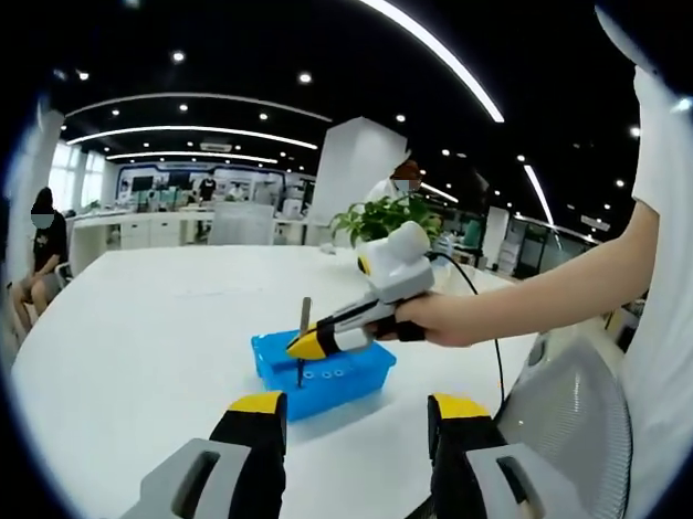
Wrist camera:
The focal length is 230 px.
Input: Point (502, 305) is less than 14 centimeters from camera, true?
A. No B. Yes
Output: A
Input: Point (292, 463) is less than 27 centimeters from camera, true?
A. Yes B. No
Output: A
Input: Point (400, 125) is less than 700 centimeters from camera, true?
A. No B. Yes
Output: B
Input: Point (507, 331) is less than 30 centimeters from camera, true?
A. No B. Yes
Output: B
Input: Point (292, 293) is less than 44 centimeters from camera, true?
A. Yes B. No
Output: B
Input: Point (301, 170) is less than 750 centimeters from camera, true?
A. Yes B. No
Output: A
